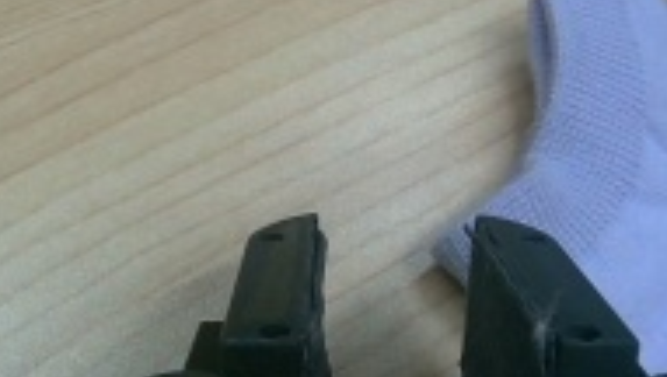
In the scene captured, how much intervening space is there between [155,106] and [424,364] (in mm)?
63

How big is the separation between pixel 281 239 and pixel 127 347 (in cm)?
3.4

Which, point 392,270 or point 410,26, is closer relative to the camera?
point 392,270

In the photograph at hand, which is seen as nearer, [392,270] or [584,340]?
[584,340]

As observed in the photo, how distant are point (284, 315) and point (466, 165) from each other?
0.066 meters

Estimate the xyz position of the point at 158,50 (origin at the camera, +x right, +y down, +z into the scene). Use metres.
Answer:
(-0.031, -0.024, 0.138)

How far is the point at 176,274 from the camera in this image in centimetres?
11.6

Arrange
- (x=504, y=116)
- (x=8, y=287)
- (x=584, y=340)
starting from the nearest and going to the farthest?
1. (x=584, y=340)
2. (x=8, y=287)
3. (x=504, y=116)

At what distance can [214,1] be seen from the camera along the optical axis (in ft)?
0.479

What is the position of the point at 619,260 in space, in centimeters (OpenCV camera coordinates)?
(4.5, 1.2, 12.0)

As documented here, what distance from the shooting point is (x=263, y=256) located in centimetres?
8.7

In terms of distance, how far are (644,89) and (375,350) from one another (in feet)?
0.211

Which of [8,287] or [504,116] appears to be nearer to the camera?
[8,287]

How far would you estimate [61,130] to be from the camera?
12.7 cm

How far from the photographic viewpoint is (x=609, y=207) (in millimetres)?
123

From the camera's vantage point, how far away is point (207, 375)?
0.234 feet

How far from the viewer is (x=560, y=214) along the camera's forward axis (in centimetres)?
12.1

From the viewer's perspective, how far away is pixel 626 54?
0.132 m

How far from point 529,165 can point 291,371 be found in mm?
68

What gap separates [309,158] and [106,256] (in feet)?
0.121

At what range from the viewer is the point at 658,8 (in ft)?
0.464

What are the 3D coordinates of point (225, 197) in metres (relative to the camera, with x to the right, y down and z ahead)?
(-0.018, 0.002, 0.124)

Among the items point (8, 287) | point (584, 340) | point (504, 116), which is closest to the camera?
point (584, 340)
